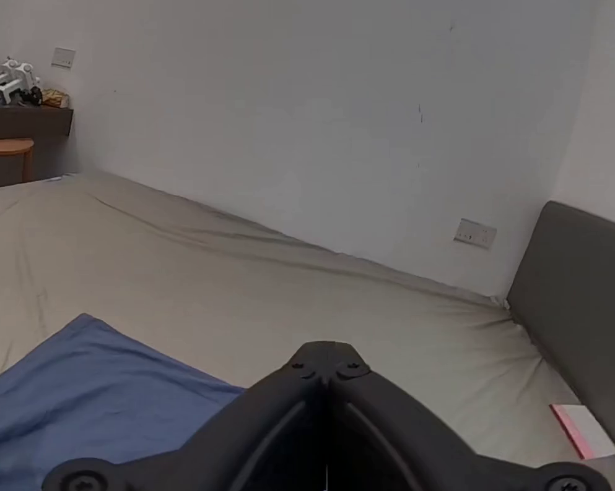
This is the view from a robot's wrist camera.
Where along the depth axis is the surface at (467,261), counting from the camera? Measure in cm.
141.8cm

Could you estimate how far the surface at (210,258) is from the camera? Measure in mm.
1084mm

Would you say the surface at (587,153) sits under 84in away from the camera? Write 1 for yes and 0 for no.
1

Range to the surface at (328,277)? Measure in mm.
1210mm

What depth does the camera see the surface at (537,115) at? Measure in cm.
119.0cm

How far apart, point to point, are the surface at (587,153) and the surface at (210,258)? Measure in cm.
146.7cm

